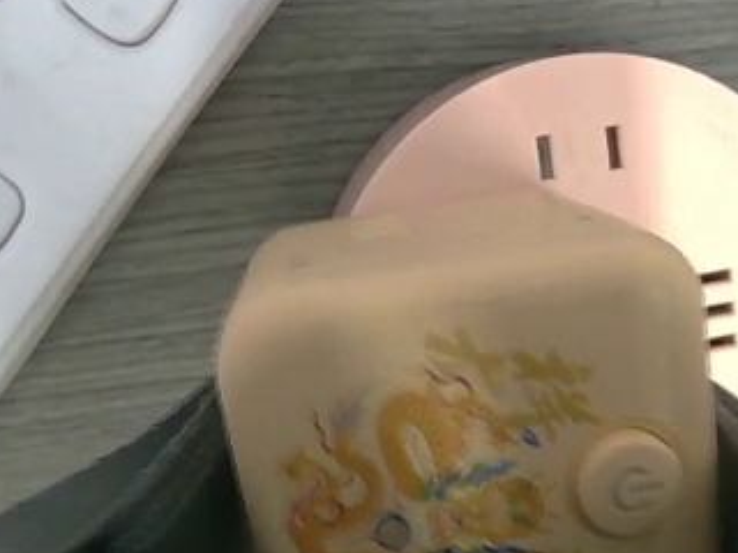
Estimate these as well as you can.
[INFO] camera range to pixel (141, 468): 10.3 cm
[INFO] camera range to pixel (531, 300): 9.4 cm
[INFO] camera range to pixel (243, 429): 9.7 cm
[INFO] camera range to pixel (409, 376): 9.5 cm
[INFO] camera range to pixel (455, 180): 15.5 cm
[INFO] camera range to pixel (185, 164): 17.8 cm
